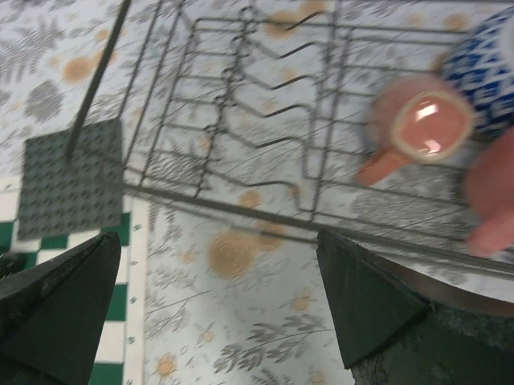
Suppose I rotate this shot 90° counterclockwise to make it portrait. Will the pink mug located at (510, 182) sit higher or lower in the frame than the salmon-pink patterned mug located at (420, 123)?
Higher
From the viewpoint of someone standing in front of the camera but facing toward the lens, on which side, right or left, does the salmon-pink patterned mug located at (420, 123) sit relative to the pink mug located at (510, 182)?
Right
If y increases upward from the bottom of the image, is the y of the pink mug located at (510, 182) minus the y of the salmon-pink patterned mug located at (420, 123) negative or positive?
Negative
